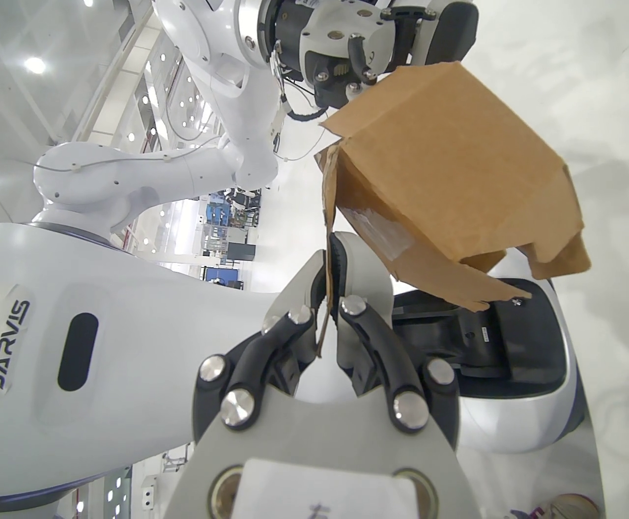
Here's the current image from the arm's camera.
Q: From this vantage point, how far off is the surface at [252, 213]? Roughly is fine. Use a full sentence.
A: The surface at [252, 213] lies at roughly 5606 mm from the camera.
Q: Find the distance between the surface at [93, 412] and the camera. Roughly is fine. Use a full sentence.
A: The surface at [93, 412] lies at roughly 200 mm from the camera.
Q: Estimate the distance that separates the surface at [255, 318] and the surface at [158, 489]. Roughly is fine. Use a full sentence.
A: A straight line from the surface at [255, 318] to the surface at [158, 489] would be 5681 mm long.
